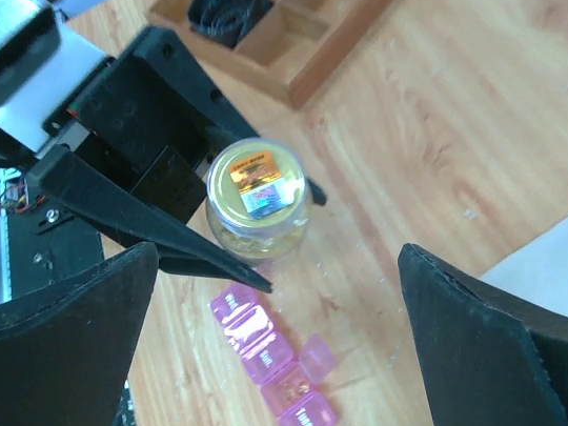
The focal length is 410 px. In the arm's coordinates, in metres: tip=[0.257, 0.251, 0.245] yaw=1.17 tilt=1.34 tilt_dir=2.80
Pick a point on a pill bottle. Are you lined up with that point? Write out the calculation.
Pill bottle: pixel (259, 203)
Where the gripper would land, going straight down: (344, 341)
Offset right in the picture ≈ -0.008 m
Offset up in the picture ≈ 0.023 m
Picture right, in the arm's axes = (cos(yaw), sin(yaw)) = (cos(1.17), sin(1.17)) = (0.390, 0.921)
Picture up, in the arm's axes = (-sin(yaw), cos(yaw)) = (-0.921, 0.390)
Move = offset right × picture right + offset up × picture up = -0.008 × (0.390, 0.921) + 0.023 × (-0.921, 0.390) = (-0.024, 0.002) m
Goal = tip + move = (0.257, 0.251) + (-0.024, 0.002) = (0.233, 0.253) m
Distance to move = √((-0.024)² + 0.002²) = 0.024 m
Lined up (within 0.02 m)? 0.024 ≥ 0.02, so no
